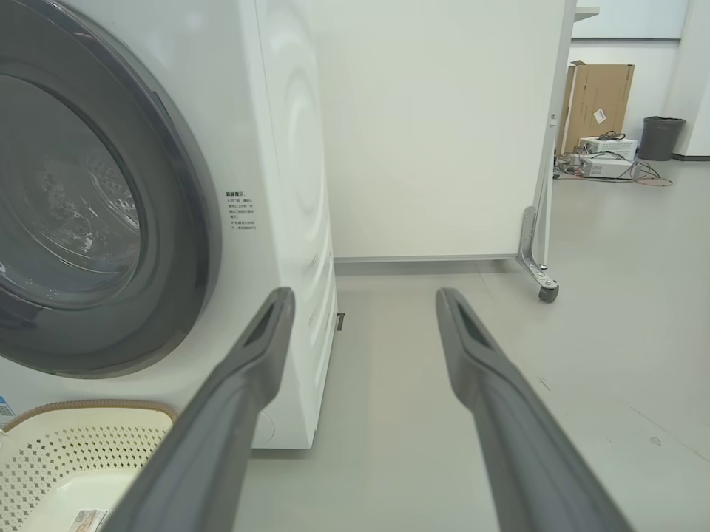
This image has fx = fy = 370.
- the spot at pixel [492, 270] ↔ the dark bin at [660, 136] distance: 2028 millimeters.
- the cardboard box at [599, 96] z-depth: 2457 millimeters.
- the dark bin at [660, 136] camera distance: 2274 millimeters.
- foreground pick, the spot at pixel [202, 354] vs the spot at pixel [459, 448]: The spot at pixel [202, 354].
